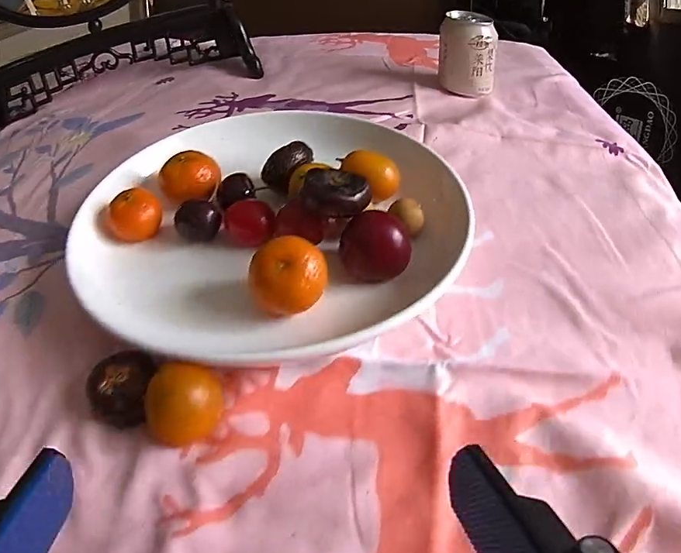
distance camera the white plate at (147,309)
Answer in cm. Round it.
around 26 cm

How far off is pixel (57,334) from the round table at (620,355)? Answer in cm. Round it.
around 34 cm

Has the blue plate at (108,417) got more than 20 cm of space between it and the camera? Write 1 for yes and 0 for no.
This photo doesn't show any blue plate.

